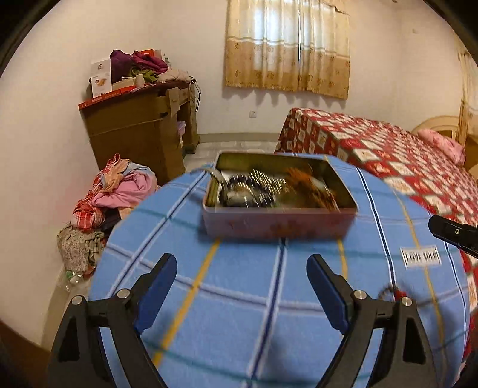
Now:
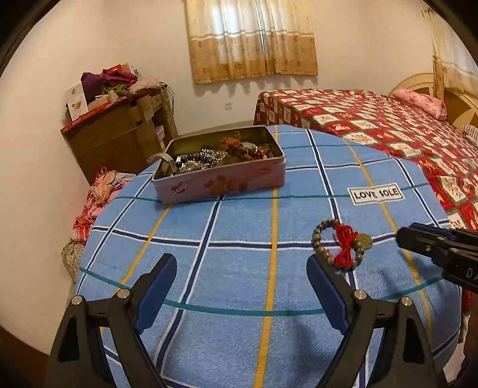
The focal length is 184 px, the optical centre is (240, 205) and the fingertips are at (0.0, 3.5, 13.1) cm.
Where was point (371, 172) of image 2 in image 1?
[417, 230]
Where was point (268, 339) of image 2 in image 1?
out of view
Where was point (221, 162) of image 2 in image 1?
[285, 199]
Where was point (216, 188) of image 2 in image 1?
[282, 232]
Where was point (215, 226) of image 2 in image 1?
[284, 283]
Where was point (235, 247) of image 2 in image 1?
[310, 314]
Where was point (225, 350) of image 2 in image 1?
out of view
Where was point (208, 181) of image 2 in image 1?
[275, 224]
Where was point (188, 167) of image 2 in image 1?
[242, 194]
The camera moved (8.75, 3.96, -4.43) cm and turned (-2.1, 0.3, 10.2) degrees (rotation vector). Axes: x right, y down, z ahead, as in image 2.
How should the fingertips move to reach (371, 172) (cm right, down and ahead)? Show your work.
Same point in image 1: (417, 230)
Lens distortion: too large to triangulate
Depth by eye ~ 25.0 cm
Right of the camera ~ 22.2 cm
Down from the camera ~ -5.7 cm
Offset = (right, down, depth) - fingertips = (22.2, -5.7, 25.0) - (0.0, 3.5, 13.1) = (22.2, -9.2, 11.9) cm
Is that point where the fingertips would close? no
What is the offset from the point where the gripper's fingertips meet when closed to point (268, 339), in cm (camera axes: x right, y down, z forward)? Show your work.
Same point in image 1: out of view, so can't triangulate
Depth by eye ~ 11.5 cm
Right of the camera ~ 2.2 cm
Down from the camera ~ 10.5 cm
Offset = (right, down, depth) - fingertips = (2.2, 10.5, 11.5) - (0.0, 3.5, 13.1) = (2.2, 7.0, -1.6) cm
Is that point where the fingertips would close? no
